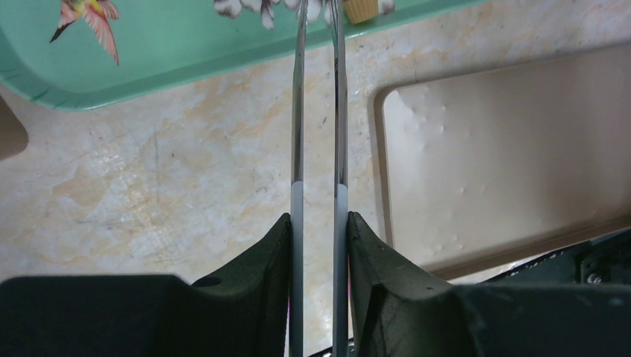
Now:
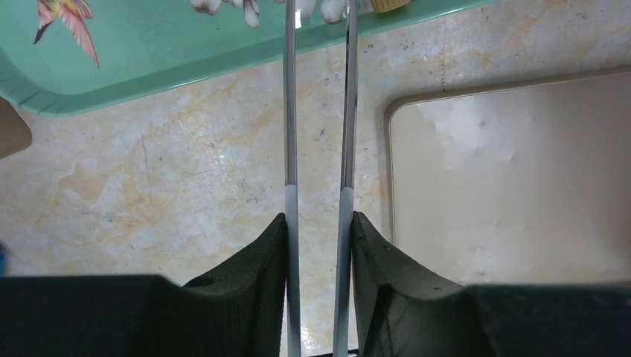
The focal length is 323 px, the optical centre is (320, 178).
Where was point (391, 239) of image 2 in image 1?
[384, 216]
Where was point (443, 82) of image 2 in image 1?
[415, 74]
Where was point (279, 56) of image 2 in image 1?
[292, 53]
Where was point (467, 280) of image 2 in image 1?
[447, 246]
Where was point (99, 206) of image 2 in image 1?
[98, 212]
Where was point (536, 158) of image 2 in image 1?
[485, 133]
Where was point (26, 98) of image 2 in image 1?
[39, 94]
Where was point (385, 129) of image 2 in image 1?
[375, 114]
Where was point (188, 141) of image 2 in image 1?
[202, 135]
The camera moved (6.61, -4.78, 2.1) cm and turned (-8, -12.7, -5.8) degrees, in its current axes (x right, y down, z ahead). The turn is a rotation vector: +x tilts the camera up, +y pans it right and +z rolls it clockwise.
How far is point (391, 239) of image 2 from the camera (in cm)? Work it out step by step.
In image 1: (384, 216)
Lens distortion: small
Without the rotation = (384, 216) rotated by (8, 12.7, 5.8) degrees = (460, 182)
Disparity in x = 460 - 391 = 69 px
Pixels from centre = 460 - 320 = 140 px
Depth = (focal length * move right - pixels from centre * move ahead) / disparity = (323 * 6.61 - 140 * 2.1) / 69 = (2135.03 - 294) / 69 = 1841.03 / 69 = 26.7 cm
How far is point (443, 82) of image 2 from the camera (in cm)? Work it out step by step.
In image 1: (415, 74)
Lens distortion: small
Without the rotation = (415, 74) rotated by (8, 12.7, 5.8) degrees = (523, 23)
Disparity in x = 523 - 443 = 80 px
Pixels from centre = 523 - 320 = 203 px
Depth = (focal length * move right - pixels from centre * move ahead) / disparity = (323 * 6.61 - 203 * 2.1) / 80 = (2135.03 - 426.3) / 80 = 1708.73 / 80 = 21.4 cm
